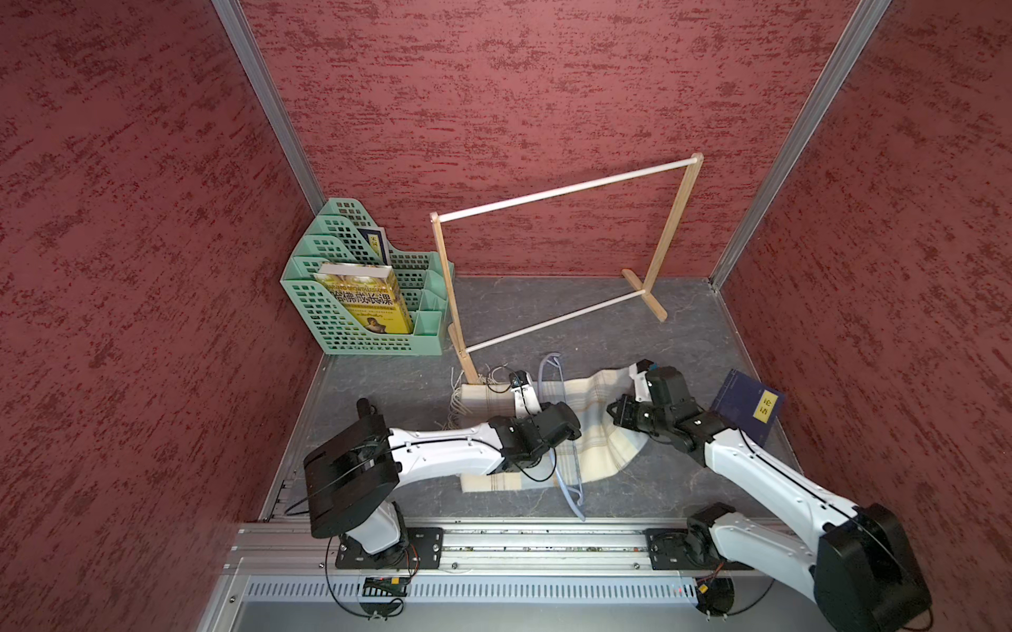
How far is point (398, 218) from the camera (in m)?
1.099
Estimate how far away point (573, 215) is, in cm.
109.4
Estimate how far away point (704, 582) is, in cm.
73.3
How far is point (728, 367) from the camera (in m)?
1.030
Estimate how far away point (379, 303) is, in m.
0.920
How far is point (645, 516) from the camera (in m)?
0.799
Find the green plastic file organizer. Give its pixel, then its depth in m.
(358, 295), 0.901 m
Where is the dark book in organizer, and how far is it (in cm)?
(377, 236), 110.3 cm
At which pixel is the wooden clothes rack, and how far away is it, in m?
(645, 286), 1.162 m
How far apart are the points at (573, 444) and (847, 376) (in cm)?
58.3
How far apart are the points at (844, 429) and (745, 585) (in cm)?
37.4
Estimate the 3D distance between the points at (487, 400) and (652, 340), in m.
0.502
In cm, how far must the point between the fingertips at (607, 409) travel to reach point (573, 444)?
11.3
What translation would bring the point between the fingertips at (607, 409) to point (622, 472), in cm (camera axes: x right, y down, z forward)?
2.7, 13.0, -2.9
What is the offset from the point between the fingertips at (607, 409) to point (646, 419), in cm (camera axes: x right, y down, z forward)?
4.4, -1.5, -13.5
